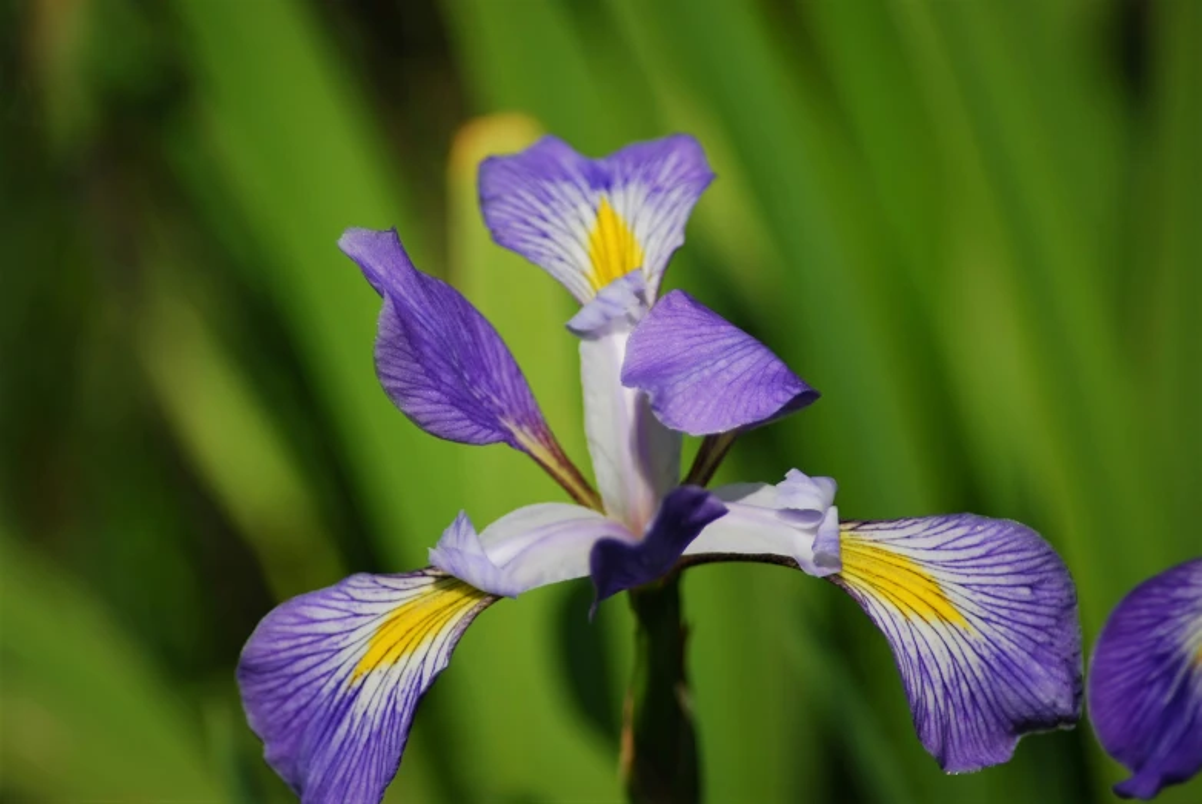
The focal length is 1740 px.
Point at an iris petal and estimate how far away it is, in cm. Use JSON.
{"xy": [452, 362], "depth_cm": 20.3}
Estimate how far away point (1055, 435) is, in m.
0.277
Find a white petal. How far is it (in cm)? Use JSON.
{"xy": [624, 435], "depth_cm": 21.9}
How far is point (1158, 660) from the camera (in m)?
0.193
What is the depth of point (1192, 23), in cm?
28.8
